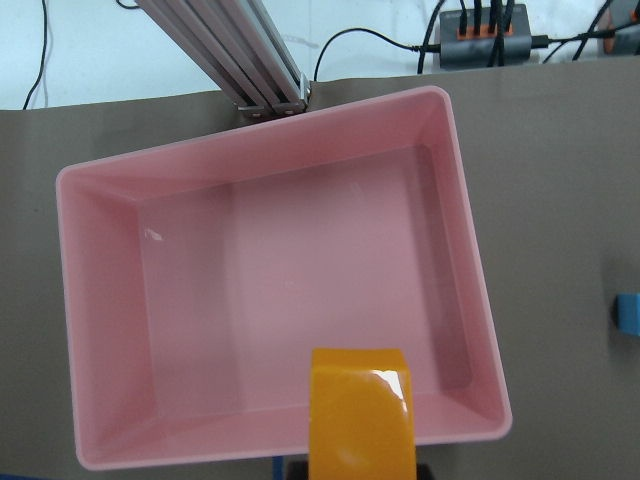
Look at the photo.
The camera's distance to the spot at pixel (213, 93) comes out to 47.2 cm.
The camera is separated from the spot at pixel (436, 311) by 40.9 cm.
By my estimate, the spot at pixel (297, 290) is 43.6 cm from the camera.
From the lens, the spot at pixel (278, 163) is about 42.9 cm away.
The real-world distance between the spot at pixel (436, 311) and the spot at pixel (430, 296) is approximately 1.4 cm.
